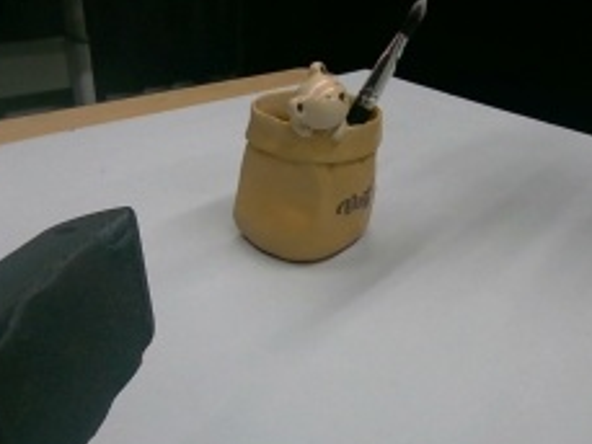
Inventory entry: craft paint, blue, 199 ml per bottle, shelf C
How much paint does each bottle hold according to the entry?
199 ml
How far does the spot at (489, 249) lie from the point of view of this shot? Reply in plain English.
About 352 mm.
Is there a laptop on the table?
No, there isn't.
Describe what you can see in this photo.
A tan pot shaped like a sack stands on a pale surface, with a small animal figure at its rim and a brush sticking out of it. A dark, angular object comes in from the left edge, and the background is mostly dark.
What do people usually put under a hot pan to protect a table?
A trivet or heatproof mat.
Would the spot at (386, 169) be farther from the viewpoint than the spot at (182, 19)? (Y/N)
N.
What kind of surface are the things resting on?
A pale, flat tabletop.
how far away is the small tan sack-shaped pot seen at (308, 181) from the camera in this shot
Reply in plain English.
The depth is 300 mm.
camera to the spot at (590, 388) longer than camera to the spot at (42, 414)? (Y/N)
Y.
